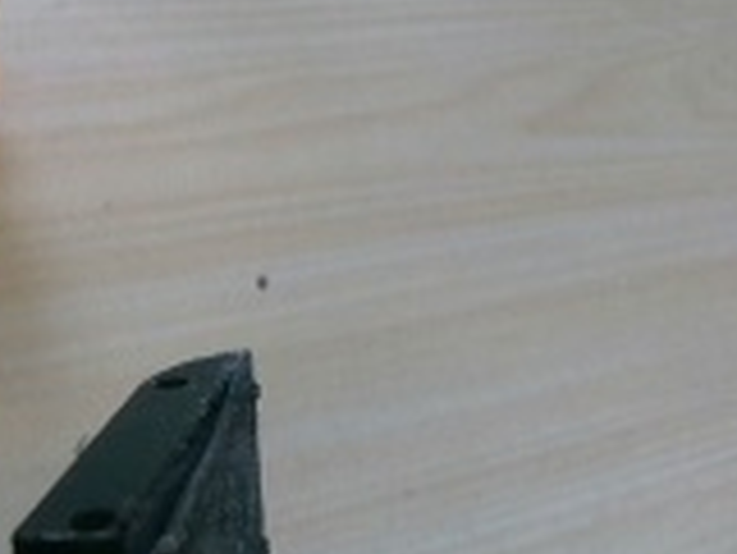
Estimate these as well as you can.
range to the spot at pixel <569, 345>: 8 inches
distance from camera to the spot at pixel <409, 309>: 8 inches
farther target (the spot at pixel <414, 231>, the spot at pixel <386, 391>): The spot at pixel <414, 231>
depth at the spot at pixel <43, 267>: 8 inches
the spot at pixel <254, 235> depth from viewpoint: 8 inches
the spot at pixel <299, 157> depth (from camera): 9 inches
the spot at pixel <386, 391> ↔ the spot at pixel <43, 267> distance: 3 inches
